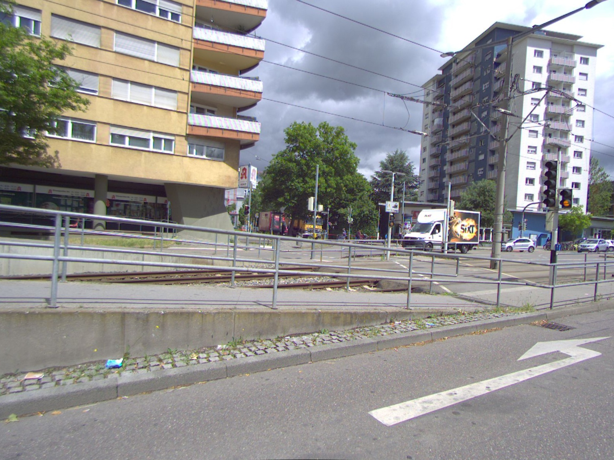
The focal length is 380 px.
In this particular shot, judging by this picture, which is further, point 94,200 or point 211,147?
point 211,147

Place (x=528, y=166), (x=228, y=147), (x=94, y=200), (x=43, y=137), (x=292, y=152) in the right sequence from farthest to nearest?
1. (x=528, y=166)
2. (x=292, y=152)
3. (x=228, y=147)
4. (x=94, y=200)
5. (x=43, y=137)

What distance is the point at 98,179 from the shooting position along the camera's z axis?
23829 millimetres

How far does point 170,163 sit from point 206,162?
7.79 ft

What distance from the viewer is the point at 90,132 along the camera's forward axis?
23287 mm

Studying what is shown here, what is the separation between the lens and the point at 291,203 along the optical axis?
115ft

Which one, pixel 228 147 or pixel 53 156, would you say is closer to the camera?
pixel 53 156

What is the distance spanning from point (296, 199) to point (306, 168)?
4971 mm

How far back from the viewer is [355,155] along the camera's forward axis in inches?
1408

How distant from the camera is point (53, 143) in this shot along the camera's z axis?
21.9 m

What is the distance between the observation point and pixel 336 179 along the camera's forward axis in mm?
33428

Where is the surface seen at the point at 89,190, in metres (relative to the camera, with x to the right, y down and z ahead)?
(-14.97, -2.62, 25.99)

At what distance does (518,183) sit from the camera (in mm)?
67898

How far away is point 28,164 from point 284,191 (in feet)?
59.5

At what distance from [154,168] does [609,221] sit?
78.4m

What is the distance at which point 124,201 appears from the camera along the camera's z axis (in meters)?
27.8

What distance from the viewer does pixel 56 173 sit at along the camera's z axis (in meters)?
25.2

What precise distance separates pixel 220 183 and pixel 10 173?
12871mm

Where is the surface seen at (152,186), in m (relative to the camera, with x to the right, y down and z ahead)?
(-11.60, -3.11, 28.47)

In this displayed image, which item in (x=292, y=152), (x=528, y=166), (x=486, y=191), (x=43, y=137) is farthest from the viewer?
(x=528, y=166)

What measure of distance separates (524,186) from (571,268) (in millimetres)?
59875

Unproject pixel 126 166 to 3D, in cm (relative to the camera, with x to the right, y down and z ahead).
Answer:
(-1135, -380, 2373)

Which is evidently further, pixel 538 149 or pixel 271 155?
pixel 538 149
